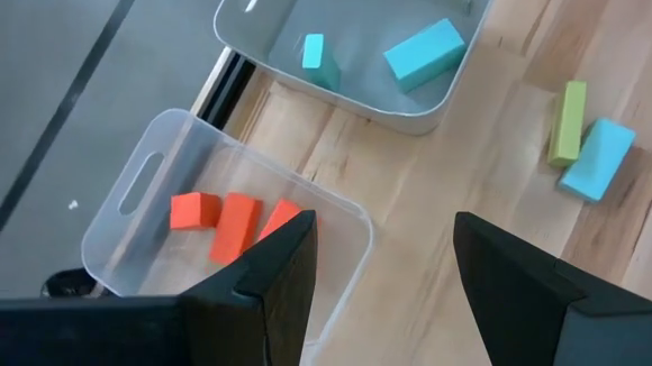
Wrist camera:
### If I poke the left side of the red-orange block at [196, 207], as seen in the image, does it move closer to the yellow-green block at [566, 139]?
Yes

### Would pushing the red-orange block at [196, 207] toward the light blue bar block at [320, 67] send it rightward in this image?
Yes

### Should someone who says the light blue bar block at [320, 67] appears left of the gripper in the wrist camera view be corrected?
No

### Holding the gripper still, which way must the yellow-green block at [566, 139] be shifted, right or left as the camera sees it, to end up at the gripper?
Left

